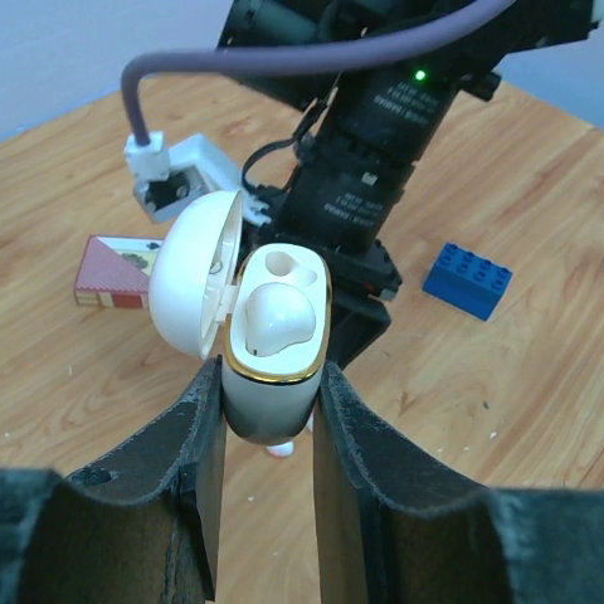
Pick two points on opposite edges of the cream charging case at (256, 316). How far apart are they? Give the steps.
Real size ~ 4.9 cm
Opposite edges: (179, 215), (315, 393)
Size in the image = sqrt((315 - 179)**2 + (393 - 215)**2) = 224 px
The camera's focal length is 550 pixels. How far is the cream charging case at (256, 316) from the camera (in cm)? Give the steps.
Depth = focal length * real size / size in the image = 550 * 4.9 / 224 = 12.0 cm
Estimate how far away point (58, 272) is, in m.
0.489
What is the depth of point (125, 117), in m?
0.633
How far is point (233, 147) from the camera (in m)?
0.616
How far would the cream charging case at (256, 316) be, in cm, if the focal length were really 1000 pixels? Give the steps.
Depth = focal length * real size / size in the image = 1000 * 4.9 / 224 = 21.9 cm
